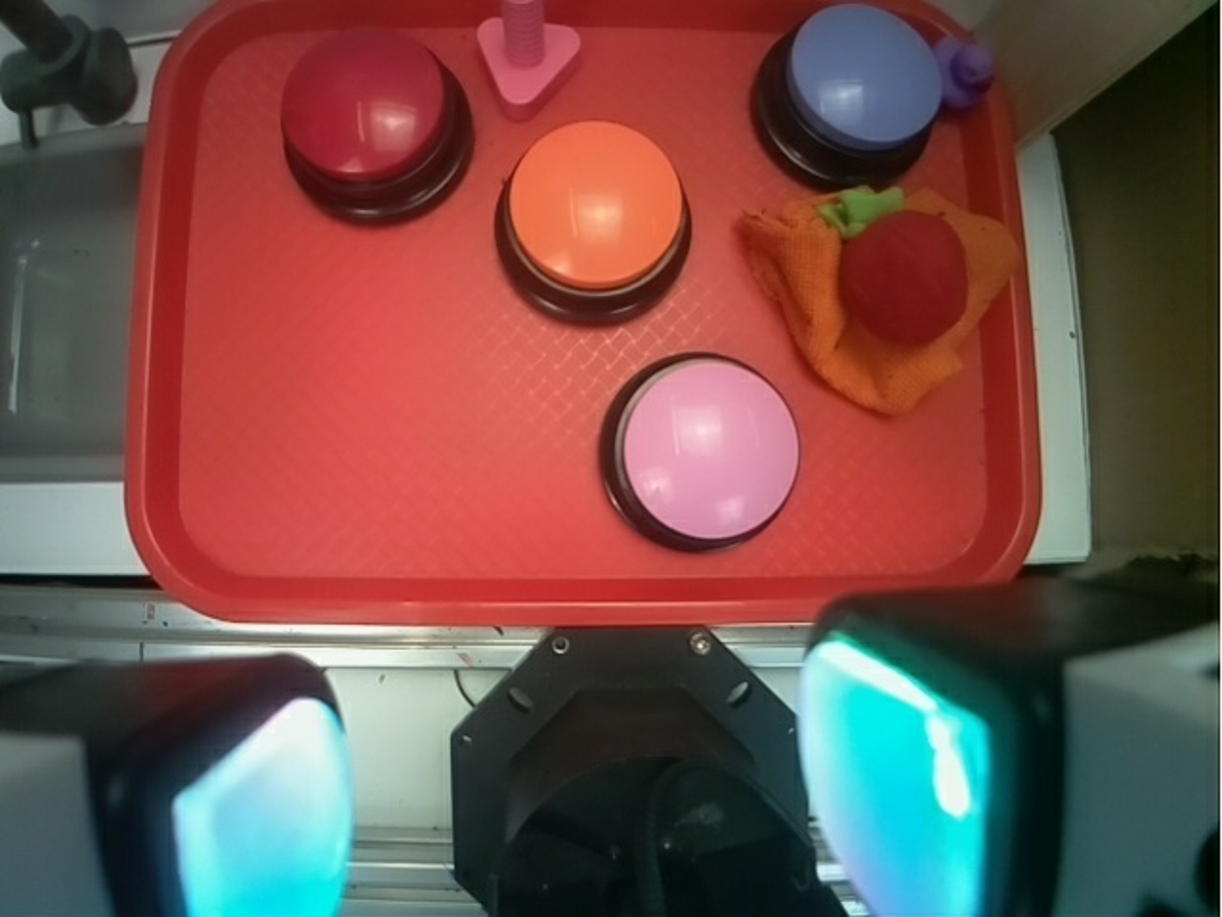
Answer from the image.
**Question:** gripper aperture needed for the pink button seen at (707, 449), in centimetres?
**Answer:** 8.3 centimetres

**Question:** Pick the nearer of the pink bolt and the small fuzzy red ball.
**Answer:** The small fuzzy red ball

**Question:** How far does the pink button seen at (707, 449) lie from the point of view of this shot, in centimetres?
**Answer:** 25.7 centimetres

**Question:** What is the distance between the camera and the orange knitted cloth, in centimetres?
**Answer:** 26.9 centimetres

